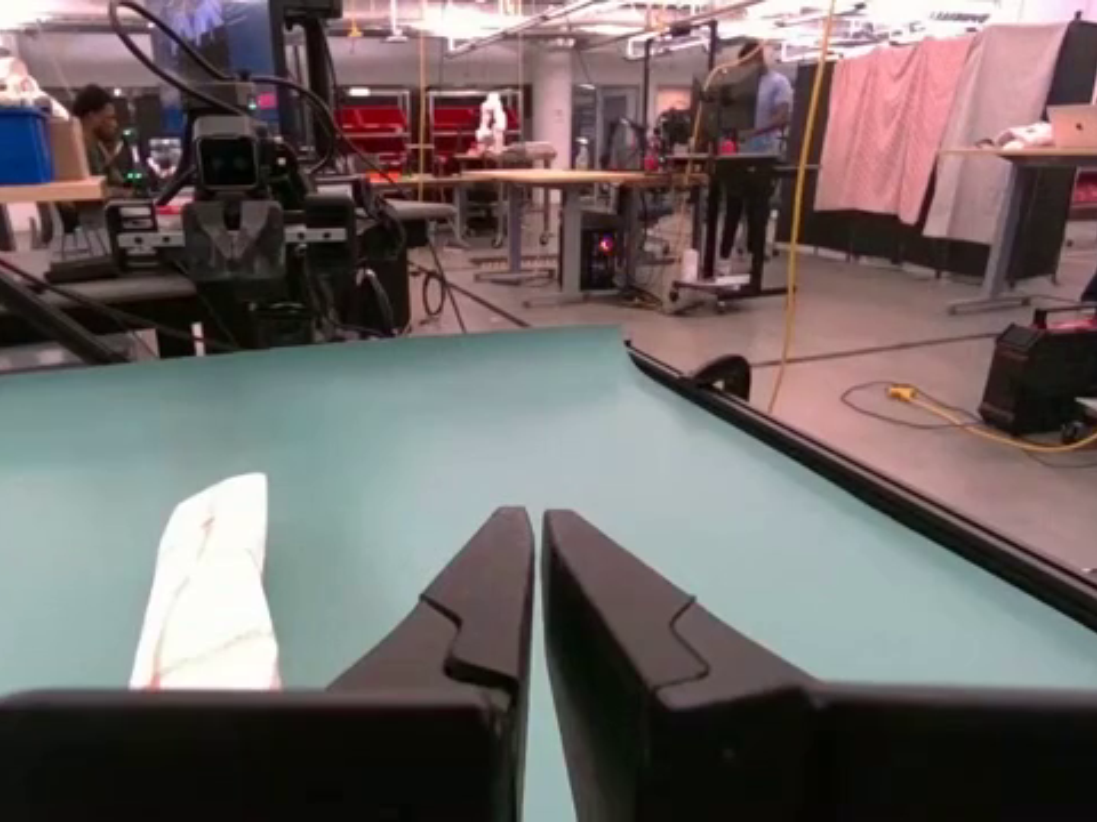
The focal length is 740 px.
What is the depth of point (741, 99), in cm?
410.1
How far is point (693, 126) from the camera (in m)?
4.185
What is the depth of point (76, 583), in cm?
41.7
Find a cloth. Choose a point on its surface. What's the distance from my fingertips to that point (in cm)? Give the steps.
Where the fingertips would meet: pixel (530, 541), depth ~ 10.9 cm
Cloth: pixel (892, 94), depth ~ 423.5 cm
Ahead = object depth - fingertip depth = 423.5 - 10.9 = 412.6 cm
Right of the fingertips ~ 249.3 cm
Down from the fingertips ~ -187.0 cm
Distance = sqrt(ahead**2 + right**2 + down**2) = sqrt(412.6**2 + 249.3**2 + (-187.0)**2) = 517.1 cm
